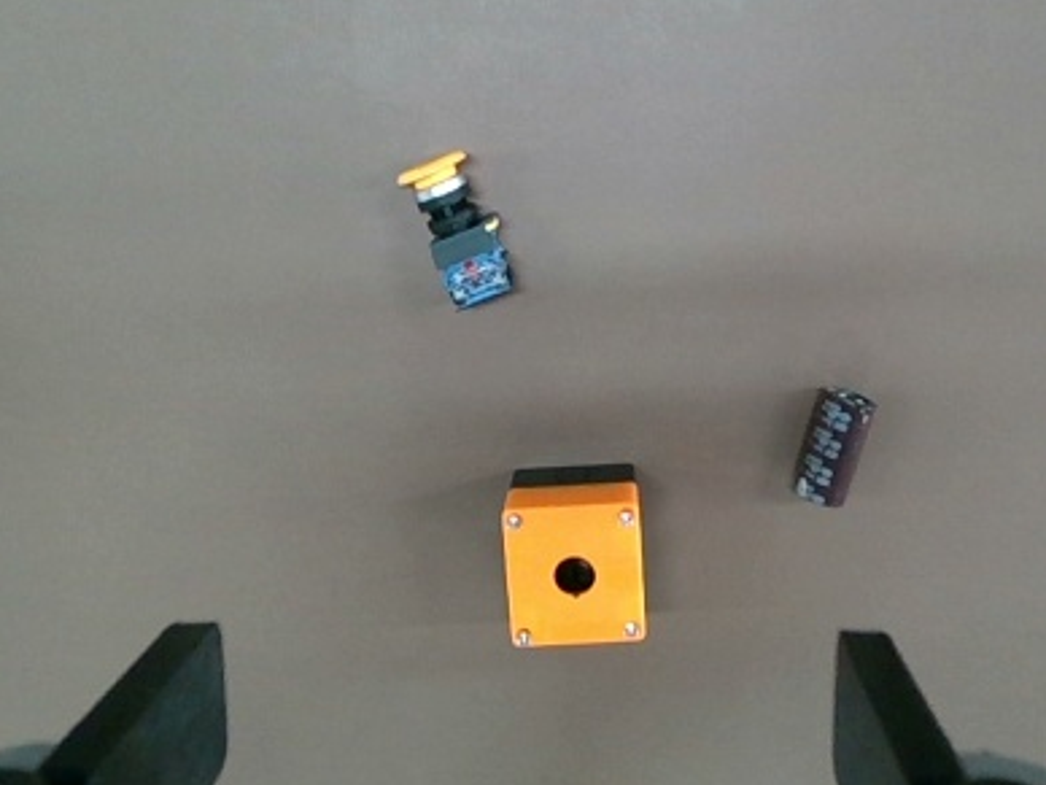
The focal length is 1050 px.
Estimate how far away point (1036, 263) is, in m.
0.583
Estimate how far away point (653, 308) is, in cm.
58.7
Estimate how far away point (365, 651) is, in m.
0.621
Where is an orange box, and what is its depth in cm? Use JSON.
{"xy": [575, 516], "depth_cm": 54.6}
